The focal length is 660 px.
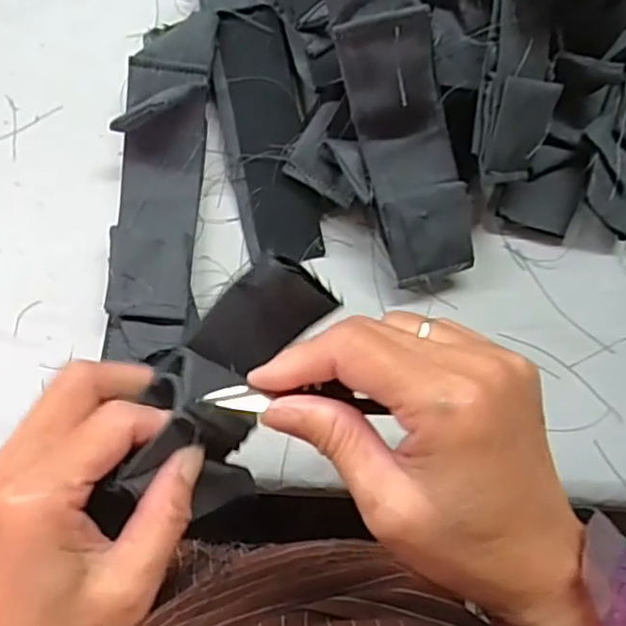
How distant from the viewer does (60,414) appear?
237 millimetres

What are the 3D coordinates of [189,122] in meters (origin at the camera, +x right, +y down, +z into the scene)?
(-0.074, -0.113, 0.391)

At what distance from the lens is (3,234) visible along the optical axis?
390 mm

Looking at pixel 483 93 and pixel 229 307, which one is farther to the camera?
pixel 483 93

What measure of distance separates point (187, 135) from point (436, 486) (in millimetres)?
268

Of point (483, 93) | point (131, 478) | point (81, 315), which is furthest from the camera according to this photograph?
point (81, 315)

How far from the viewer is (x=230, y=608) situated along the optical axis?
355 mm

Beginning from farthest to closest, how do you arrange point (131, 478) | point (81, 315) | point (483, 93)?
point (81, 315) → point (483, 93) → point (131, 478)

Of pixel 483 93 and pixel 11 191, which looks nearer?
pixel 483 93

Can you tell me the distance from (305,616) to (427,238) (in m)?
0.209

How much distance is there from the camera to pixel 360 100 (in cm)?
34.6

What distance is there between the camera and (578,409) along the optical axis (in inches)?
15.36

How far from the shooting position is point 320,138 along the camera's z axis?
1.251 ft

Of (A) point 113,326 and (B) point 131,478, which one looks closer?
(B) point 131,478

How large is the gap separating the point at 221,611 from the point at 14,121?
316 millimetres

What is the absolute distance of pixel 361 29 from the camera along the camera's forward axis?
319mm

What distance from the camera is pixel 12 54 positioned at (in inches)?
16.27

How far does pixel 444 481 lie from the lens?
20.7cm

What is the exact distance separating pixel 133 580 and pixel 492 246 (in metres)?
0.282

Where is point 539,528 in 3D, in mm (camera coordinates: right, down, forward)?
(73, 69, 217)

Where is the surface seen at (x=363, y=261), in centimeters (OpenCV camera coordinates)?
(3.0, -3.1, 40.0)

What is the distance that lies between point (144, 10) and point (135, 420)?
29.9cm

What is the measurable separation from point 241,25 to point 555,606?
343 mm
